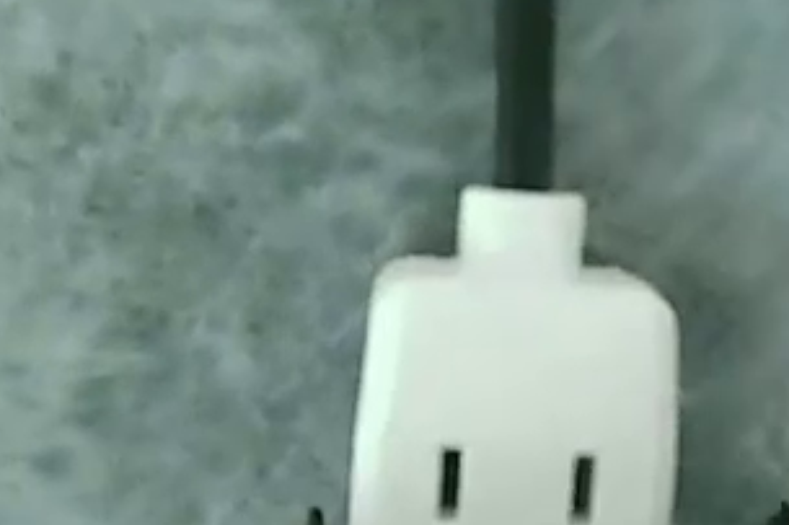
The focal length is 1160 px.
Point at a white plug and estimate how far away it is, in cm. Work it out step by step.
Pixel: (516, 435)
Opposite edges: (350, 482), (670, 503)
Apparent size = sqrt((670 - 350)**2 + (503 - 482)**2) = 321 px
Actual size ~ 3.0 cm
Depth = focal length * actual size / apparent size = 1160 * 3.0 / 321 = 10.8 cm
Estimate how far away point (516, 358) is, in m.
0.107
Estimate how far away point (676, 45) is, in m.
0.120
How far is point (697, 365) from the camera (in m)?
0.125
